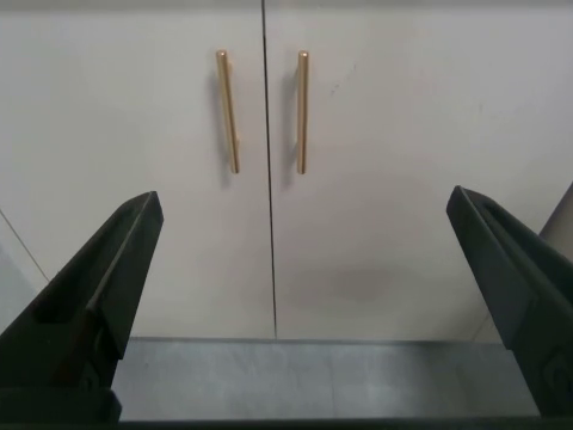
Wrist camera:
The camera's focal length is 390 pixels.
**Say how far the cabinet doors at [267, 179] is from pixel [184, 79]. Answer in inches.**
5.6 inches.

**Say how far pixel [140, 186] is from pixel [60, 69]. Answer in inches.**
5.7 inches.

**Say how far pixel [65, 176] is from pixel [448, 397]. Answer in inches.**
29.6 inches.

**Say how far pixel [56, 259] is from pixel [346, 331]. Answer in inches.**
18.7 inches.

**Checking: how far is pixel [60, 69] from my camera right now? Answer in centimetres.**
36.1 centimetres.

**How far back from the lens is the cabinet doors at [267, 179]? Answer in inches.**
17.7 inches.

